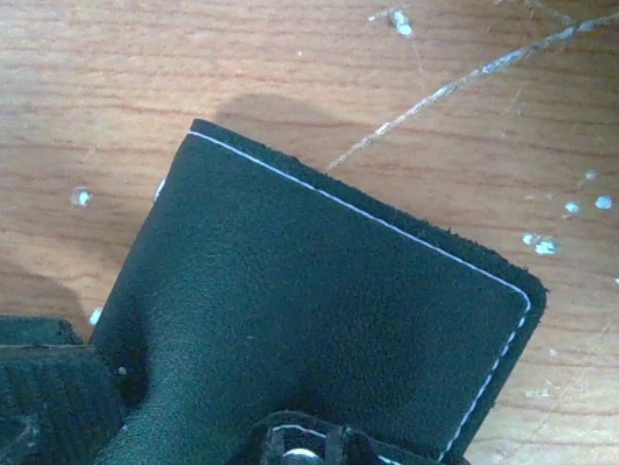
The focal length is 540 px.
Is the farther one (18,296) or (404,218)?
(18,296)

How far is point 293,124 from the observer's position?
0.388 ft

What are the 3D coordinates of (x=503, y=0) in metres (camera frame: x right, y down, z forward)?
(0.041, -0.049, 0.116)

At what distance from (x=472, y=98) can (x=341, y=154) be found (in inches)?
1.19

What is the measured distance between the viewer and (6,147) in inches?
4.84

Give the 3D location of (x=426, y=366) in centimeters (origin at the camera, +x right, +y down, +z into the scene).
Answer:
(2.1, 2.4, 9.5)

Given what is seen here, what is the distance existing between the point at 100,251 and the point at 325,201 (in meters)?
0.06

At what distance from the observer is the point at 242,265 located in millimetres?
99

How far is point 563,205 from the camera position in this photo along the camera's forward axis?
0.11m

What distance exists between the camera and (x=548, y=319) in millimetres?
113

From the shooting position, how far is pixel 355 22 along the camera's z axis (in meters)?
0.12

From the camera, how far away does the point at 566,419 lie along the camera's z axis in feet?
0.37

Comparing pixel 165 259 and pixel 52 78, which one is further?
pixel 52 78

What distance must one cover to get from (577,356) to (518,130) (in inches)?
1.96

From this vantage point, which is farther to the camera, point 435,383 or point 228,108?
point 228,108

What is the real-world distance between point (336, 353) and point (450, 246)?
0.03 metres

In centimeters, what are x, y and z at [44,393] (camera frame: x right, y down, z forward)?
(-4.2, 2.5, 8.1)

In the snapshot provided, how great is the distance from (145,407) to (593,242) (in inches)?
3.85

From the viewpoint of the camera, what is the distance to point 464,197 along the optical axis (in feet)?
0.38

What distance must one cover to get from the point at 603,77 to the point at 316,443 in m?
0.10

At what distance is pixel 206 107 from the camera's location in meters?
0.12
